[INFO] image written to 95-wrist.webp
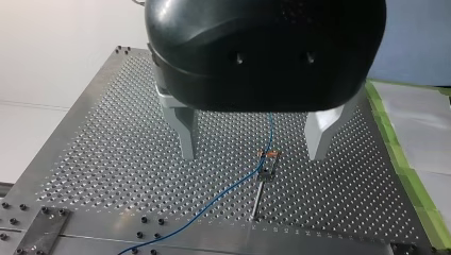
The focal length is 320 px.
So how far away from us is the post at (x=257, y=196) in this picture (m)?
0.569
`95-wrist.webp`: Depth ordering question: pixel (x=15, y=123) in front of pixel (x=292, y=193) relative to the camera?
no
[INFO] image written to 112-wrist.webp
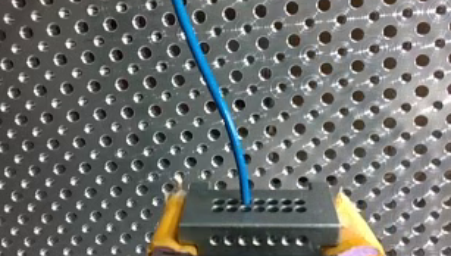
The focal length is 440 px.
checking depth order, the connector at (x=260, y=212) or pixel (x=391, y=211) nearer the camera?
connector at (x=260, y=212)
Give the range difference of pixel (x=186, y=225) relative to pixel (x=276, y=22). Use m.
-0.173
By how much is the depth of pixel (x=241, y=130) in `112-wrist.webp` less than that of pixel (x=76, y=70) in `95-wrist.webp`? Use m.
1.365
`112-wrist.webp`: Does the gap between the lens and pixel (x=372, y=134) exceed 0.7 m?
no
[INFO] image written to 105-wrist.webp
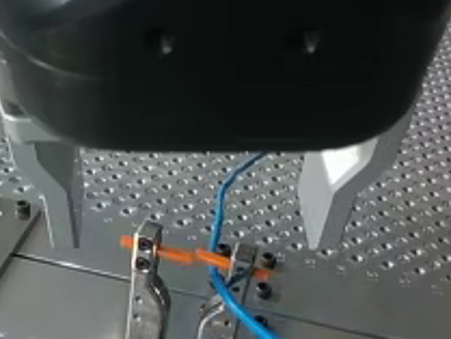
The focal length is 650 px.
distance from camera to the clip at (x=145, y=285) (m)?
0.182
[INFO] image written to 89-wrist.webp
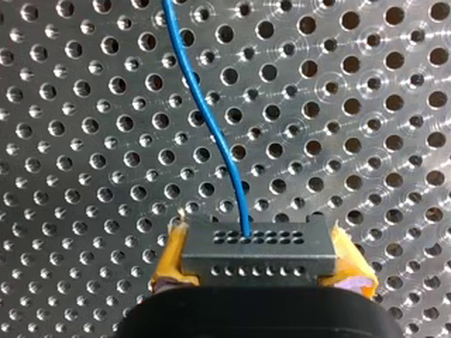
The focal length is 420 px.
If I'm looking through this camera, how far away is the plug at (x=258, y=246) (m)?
0.122
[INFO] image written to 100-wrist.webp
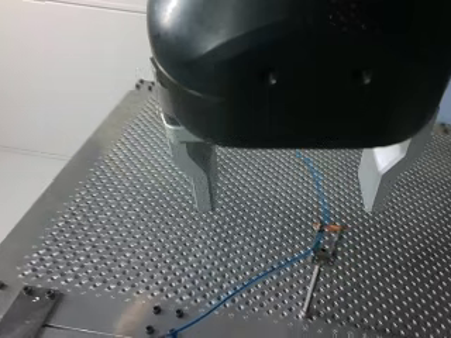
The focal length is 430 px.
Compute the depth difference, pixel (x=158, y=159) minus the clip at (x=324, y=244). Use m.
0.353
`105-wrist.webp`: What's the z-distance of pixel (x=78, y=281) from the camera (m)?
0.392
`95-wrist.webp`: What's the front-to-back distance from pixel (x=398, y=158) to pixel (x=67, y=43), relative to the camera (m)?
0.793
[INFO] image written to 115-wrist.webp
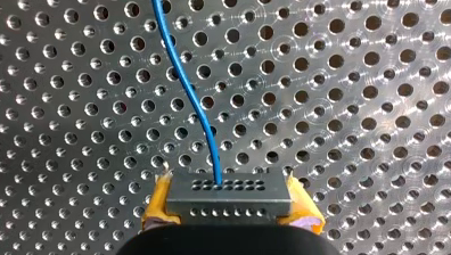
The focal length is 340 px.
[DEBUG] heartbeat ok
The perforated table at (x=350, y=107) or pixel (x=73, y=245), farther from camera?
pixel (x=73, y=245)
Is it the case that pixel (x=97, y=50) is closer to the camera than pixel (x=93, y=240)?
yes
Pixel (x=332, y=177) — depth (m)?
0.229
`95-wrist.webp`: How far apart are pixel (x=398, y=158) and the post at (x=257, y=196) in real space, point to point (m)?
0.424
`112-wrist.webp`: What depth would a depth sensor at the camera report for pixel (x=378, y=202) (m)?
0.309
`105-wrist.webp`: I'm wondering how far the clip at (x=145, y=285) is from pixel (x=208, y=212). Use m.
0.291
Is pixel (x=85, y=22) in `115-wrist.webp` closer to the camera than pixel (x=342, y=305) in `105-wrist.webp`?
yes
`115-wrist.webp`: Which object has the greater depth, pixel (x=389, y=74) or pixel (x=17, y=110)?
pixel (x=17, y=110)
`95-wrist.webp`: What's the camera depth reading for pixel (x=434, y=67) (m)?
1.129
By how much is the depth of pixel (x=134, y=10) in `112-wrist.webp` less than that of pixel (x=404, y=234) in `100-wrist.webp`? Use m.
0.414
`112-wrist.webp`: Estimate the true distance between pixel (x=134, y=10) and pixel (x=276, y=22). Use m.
0.094
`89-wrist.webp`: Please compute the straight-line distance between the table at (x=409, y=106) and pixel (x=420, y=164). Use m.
0.031
